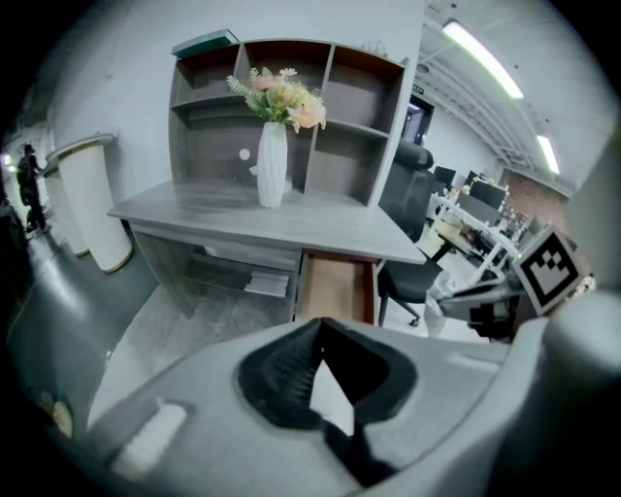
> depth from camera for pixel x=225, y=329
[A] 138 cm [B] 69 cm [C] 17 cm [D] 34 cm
[B]
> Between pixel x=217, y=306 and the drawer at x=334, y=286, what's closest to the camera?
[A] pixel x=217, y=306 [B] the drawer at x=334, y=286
[B]
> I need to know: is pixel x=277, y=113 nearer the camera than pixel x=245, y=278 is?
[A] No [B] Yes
[B]
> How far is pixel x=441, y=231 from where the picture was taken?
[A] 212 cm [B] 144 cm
[A]
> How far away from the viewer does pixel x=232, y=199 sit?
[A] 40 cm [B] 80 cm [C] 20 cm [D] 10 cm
[A]
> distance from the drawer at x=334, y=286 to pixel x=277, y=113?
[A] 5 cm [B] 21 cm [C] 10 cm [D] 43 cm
[D]
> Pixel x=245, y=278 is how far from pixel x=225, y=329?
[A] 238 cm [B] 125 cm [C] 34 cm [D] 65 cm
[C]
